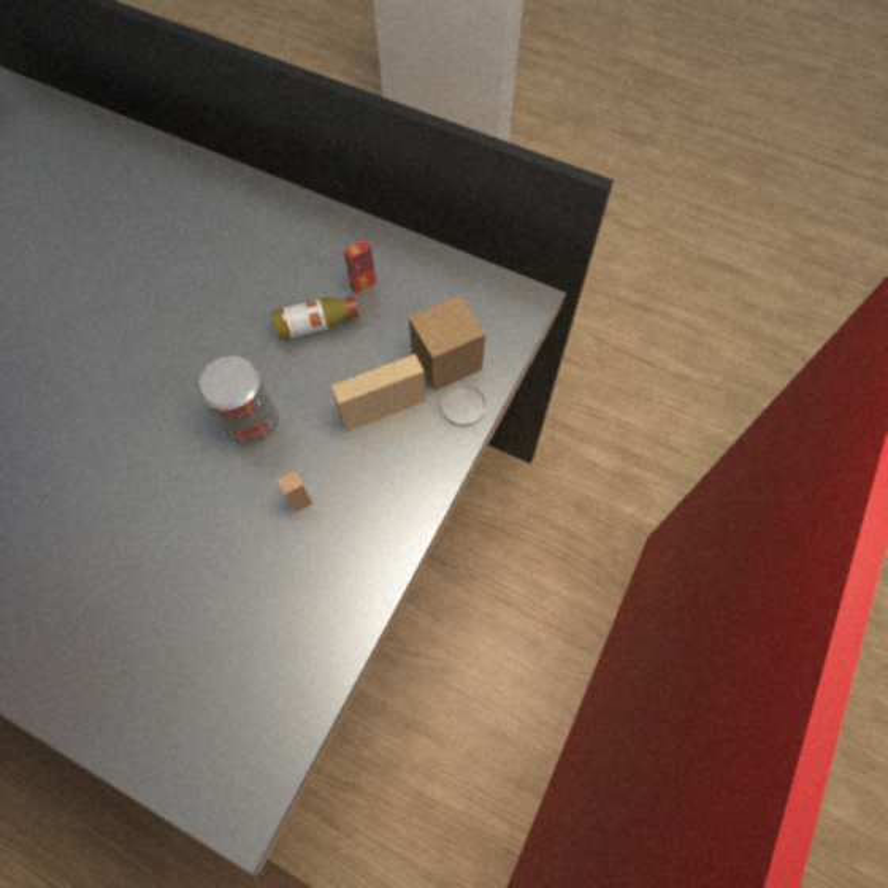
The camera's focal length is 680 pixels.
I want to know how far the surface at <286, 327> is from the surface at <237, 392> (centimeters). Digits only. 16.4
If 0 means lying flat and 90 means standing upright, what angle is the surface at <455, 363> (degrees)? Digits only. 90
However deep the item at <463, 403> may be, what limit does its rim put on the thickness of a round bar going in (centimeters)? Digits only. 5.8
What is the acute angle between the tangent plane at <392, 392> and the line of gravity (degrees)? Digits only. 1
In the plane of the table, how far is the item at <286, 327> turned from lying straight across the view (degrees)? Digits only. 16
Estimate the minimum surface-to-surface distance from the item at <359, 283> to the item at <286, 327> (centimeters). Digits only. 2.1
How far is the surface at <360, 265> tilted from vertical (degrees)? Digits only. 0
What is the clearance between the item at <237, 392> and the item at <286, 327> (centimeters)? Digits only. 8.5
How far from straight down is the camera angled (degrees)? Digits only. 24
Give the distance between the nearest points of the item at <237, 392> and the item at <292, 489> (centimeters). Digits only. 8.9
